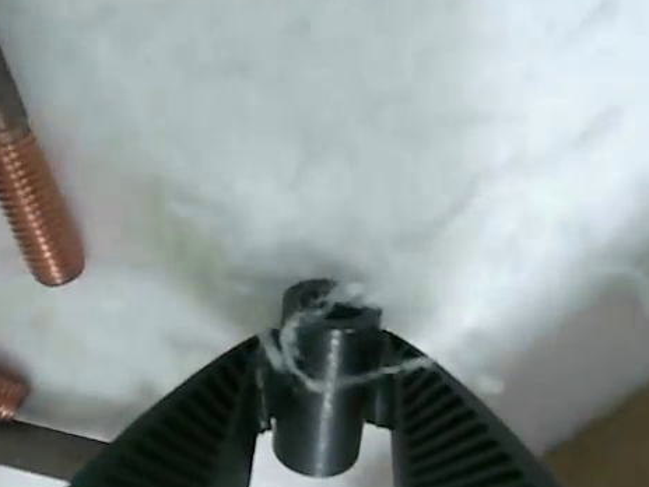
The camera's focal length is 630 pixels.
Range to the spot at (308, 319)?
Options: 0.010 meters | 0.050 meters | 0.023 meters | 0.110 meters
0.110 meters
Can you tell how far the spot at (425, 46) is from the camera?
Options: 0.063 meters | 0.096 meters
0.096 meters
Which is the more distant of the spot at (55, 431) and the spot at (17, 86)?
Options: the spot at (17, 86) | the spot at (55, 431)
the spot at (55, 431)
